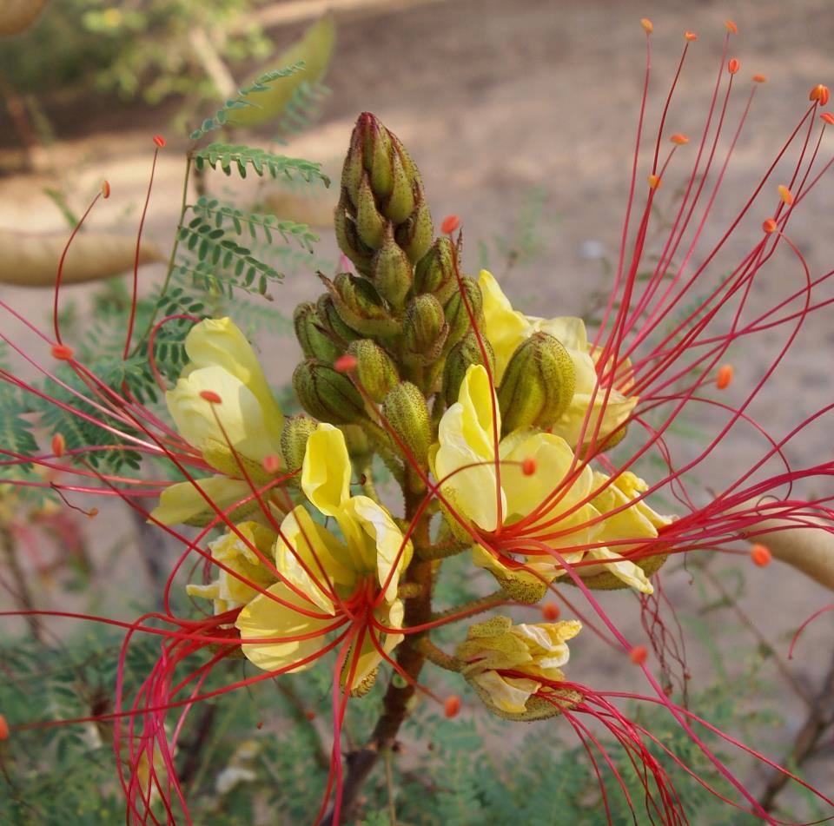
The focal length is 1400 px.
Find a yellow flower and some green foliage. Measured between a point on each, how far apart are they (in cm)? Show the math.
Yellow flower: pixel (330, 572), depth ≈ 24.0 cm
Green foliage: pixel (256, 162), depth ≈ 24.5 cm
Offset in the image plane ≈ 7.3 cm
Depth offset = 24.5 − 24.0 = 0.5 cm
Distance = √(offset in the image plane² + depth offset²) = √(7.3² + 0.5²) = 7.3 cm
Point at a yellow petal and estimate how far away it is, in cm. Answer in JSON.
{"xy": [234, 361], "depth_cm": 25.5}
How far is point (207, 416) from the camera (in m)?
0.248
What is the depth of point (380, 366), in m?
0.240
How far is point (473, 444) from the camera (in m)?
0.232
